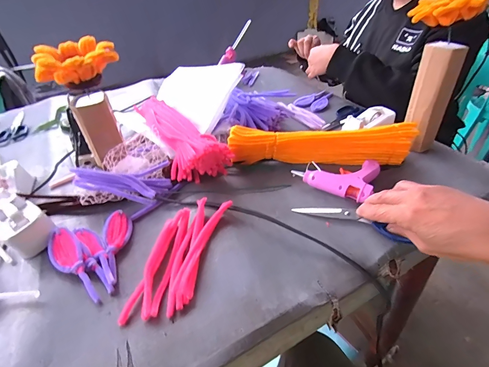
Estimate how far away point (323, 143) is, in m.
0.490
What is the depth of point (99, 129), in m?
0.493
